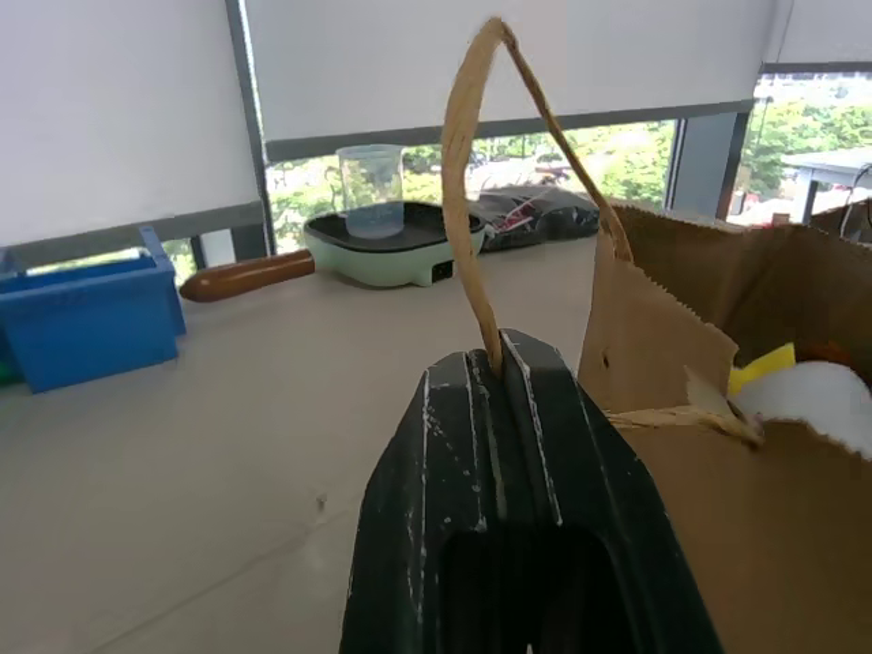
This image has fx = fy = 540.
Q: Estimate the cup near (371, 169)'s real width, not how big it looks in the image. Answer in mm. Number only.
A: 65
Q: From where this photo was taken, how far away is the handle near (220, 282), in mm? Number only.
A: 512
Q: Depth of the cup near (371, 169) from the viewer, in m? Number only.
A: 0.583
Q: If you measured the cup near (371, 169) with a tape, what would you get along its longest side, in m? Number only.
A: 0.099
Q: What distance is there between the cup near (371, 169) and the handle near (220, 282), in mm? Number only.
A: 201
